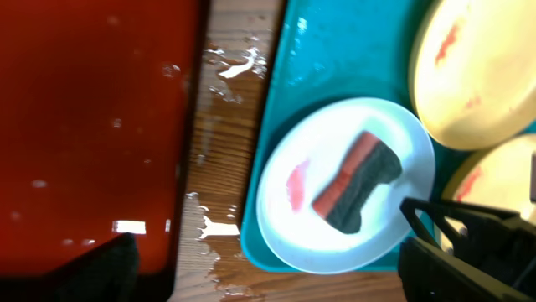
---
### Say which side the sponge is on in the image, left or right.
right

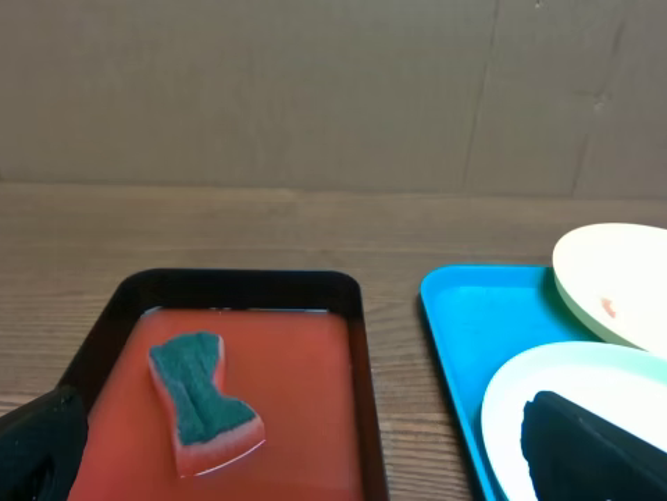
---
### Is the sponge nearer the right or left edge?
left

